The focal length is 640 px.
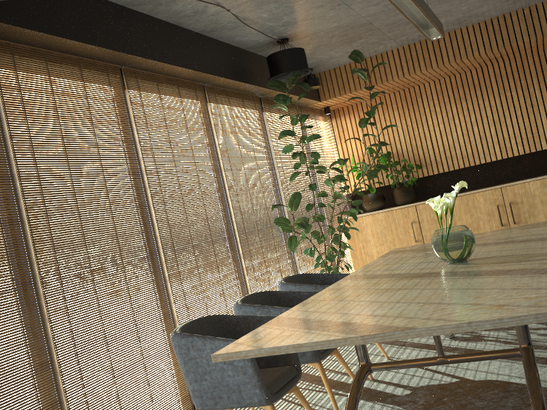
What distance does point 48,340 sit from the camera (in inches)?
162

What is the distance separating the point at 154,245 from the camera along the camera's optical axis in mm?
5412

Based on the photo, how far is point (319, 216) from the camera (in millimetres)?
8001

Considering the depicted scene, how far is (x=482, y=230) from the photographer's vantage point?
9390mm

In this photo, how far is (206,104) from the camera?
682 centimetres

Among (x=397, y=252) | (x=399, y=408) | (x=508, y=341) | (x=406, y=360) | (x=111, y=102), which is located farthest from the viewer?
(x=397, y=252)

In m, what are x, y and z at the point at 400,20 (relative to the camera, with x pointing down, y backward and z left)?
(-2.21, -7.74, -1.52)

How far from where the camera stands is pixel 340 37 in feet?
25.9

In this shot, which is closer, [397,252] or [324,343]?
[324,343]

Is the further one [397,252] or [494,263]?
[397,252]

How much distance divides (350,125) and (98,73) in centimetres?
611

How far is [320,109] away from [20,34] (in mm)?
6599

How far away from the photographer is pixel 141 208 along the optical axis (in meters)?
5.35

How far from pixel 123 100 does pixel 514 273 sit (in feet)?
11.4

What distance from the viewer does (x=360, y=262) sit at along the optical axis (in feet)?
33.2

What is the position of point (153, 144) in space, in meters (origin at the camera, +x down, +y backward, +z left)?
(-0.54, -5.72, 1.07)

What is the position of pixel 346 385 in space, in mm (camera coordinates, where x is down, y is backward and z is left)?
(1515, -5391, -612)

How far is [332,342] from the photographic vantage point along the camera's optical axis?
279 centimetres

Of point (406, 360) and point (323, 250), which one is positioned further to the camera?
point (323, 250)

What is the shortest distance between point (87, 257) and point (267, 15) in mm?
3170

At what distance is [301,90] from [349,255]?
9.16 feet

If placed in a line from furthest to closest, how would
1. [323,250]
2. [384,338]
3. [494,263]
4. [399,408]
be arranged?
[323,250] → [399,408] → [494,263] → [384,338]

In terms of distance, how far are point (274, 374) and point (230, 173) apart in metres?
3.25
